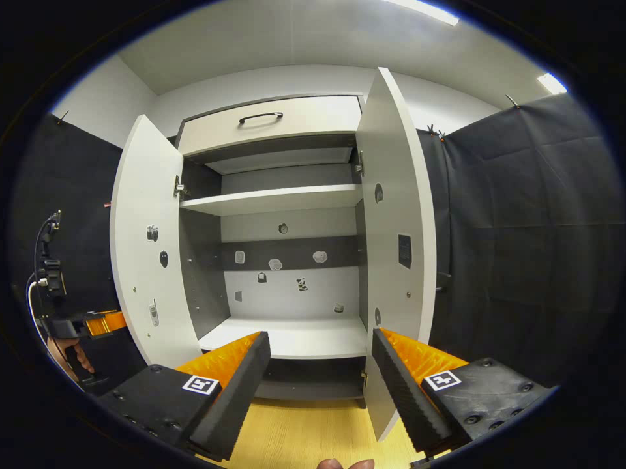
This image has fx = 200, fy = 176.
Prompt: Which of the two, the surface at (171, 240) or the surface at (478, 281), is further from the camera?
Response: the surface at (478, 281)

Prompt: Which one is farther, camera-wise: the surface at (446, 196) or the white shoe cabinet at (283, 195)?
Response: the surface at (446, 196)

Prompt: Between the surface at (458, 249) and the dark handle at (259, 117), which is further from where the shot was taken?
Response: the surface at (458, 249)

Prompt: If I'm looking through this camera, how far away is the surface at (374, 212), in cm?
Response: 32.3 centimeters

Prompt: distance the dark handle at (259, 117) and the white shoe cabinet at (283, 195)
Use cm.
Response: 25.2 centimeters

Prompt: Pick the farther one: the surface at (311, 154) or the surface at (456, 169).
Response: the surface at (456, 169)

